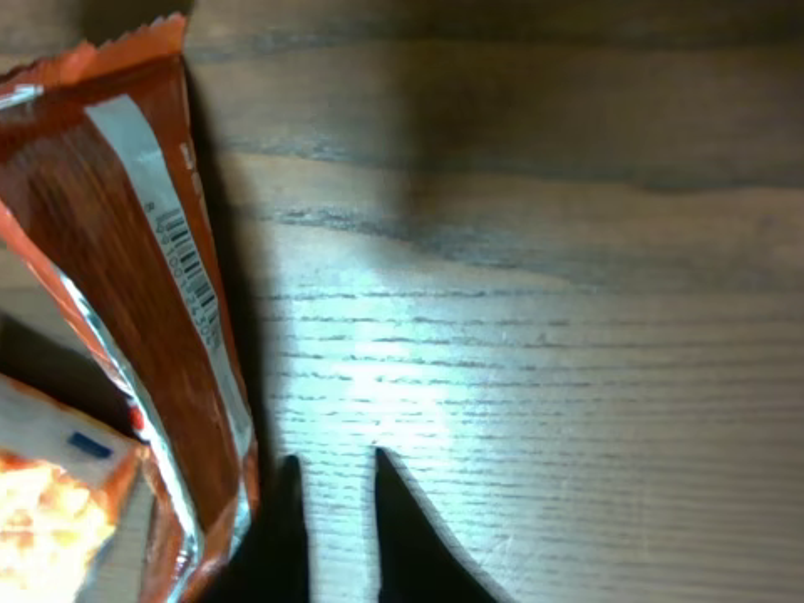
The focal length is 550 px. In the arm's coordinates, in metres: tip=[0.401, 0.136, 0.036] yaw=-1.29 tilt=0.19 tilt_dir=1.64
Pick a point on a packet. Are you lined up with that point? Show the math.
Packet: pixel (24, 468)
Spot straight below the gripper: (358, 370)
Offset right in the picture: about -0.082 m
Offset up in the picture: about -0.023 m
Picture right, in the arm's axes = (cos(yaw), sin(yaw)) = (cos(-1.29), sin(-1.29)) = (0.277, -0.961)
Picture up, in the arm's axes = (-sin(yaw), cos(yaw)) = (0.961, 0.277)
Move = offset right * picture right + offset up * picture up = -0.082 * (0.277, -0.961) + (-0.023) * (0.961, 0.277) = (-0.045, 0.072) m
Target = tip + move = (0.401, 0.136) + (-0.045, 0.072) = (0.356, 0.208) m
Length of the move = sqrt((-0.045)^2 + 0.072^2) = 0.085 m
Lined up (within 0.02 m)? 0.085 >= 0.02, so no
